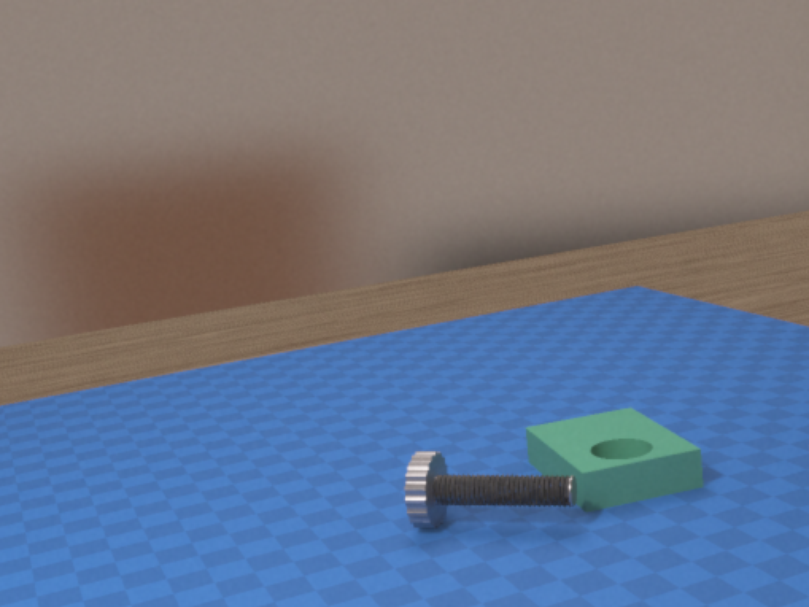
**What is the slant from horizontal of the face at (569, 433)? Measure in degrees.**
0°.

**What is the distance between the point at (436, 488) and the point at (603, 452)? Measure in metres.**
0.128 m.

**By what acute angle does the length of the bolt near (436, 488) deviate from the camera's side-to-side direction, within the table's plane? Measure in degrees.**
20°.

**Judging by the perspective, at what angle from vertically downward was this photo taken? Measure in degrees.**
79°.

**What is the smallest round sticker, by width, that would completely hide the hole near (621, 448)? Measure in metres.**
0.042 m.

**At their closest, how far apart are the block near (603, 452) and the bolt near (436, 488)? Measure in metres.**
0.015 m.

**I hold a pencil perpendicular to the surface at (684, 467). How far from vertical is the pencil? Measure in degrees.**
90°.

